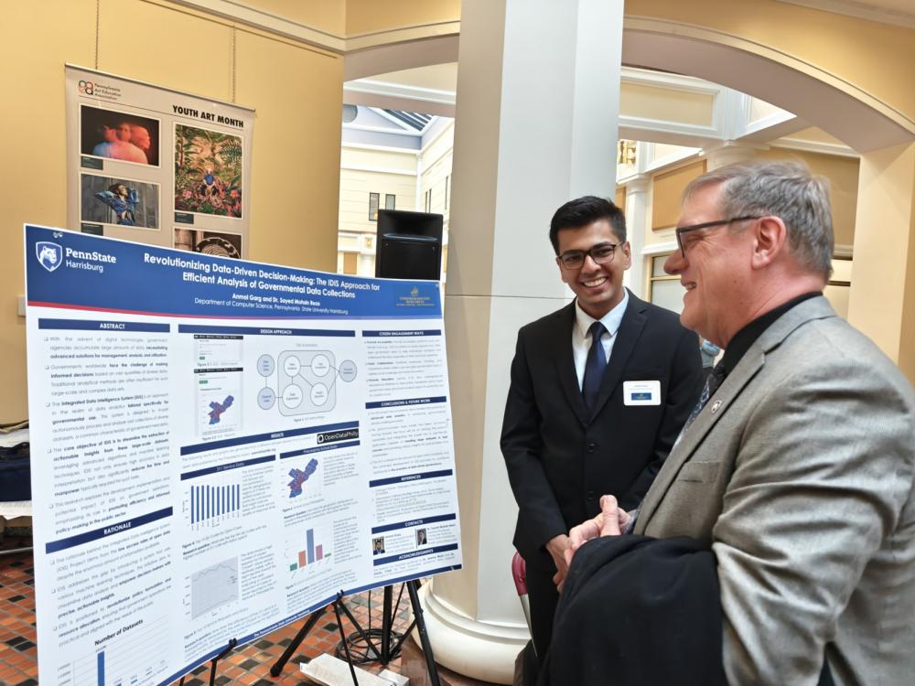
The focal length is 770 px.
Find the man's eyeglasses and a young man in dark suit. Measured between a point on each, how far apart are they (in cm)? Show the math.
Man's eyeglasses: at (705, 226), depth ≈ 110.7 cm
Young man in dark suit: at (589, 397), depth ≈ 169.7 cm
Difference across the image ≈ 29.5 cm
Depth difference = 169.7 - 110.7 = 59.0 cm
Straight-line distance = √(difference across the image² + depth difference²) = √(29.5² + 59.0²) = 66.0 cm
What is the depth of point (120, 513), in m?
1.263
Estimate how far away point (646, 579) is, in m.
0.993
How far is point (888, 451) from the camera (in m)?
0.931
